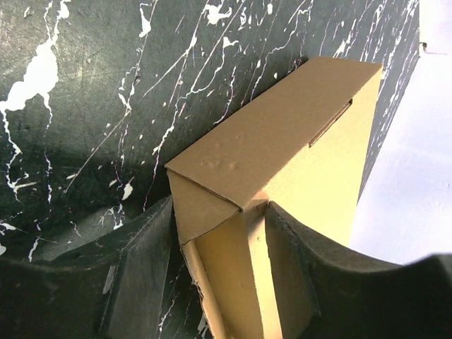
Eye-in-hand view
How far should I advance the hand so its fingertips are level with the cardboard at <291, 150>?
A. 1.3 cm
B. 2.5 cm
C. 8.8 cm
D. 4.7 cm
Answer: B
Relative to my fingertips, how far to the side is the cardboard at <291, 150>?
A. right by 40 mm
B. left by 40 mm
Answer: A
